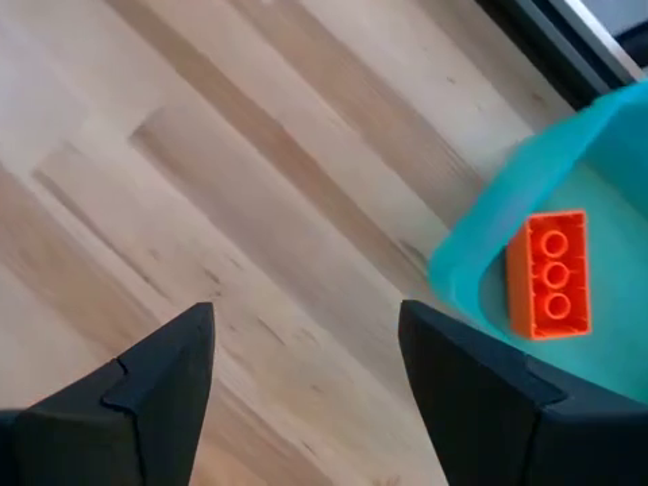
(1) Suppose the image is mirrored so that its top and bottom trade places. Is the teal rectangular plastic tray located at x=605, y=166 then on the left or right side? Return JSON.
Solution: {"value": "right"}
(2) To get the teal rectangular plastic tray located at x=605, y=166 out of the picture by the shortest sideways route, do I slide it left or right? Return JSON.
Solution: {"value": "right"}
